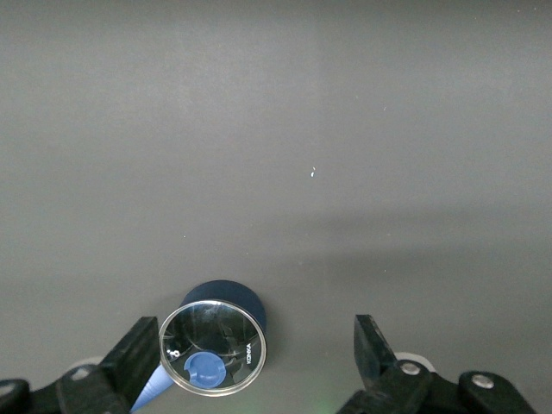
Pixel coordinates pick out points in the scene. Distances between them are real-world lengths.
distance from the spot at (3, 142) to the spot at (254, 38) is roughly 44 centimetres
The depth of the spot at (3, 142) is 54 centimetres.
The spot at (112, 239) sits 57 centimetres from the camera.
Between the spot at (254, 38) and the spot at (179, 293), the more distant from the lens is the spot at (179, 293).
